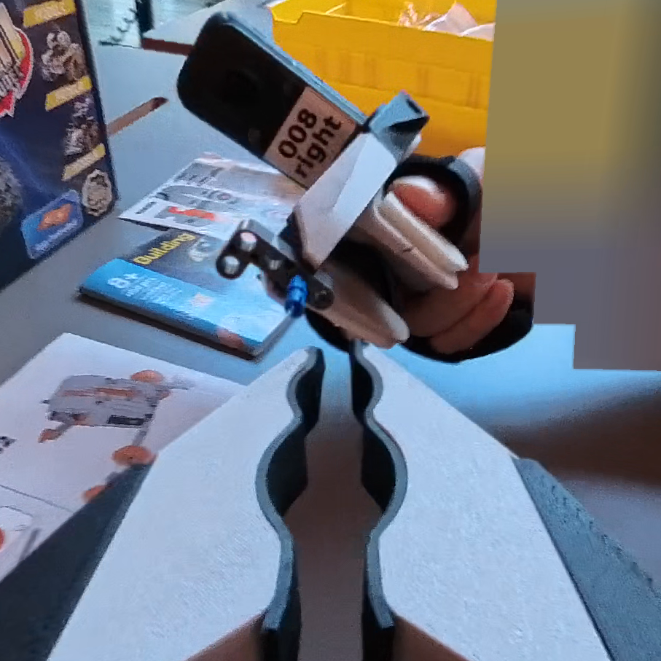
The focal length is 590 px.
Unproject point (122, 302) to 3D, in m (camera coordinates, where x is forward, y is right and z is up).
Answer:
(0.353, -0.123, 0.013)

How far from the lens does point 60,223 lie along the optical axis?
0.40m

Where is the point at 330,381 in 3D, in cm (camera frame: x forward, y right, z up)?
(31.6, -0.1, -3.0)

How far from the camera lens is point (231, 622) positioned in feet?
0.22

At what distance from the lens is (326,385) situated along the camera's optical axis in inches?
12.31

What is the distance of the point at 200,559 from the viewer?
0.08 m

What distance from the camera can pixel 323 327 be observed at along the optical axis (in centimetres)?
24.2

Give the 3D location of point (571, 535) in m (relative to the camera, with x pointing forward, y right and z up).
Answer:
(0.078, 0.033, -0.029)

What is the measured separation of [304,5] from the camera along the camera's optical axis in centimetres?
61.4

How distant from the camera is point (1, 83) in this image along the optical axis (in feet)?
1.10

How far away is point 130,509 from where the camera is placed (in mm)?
84

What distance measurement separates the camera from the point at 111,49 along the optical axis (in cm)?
79.1
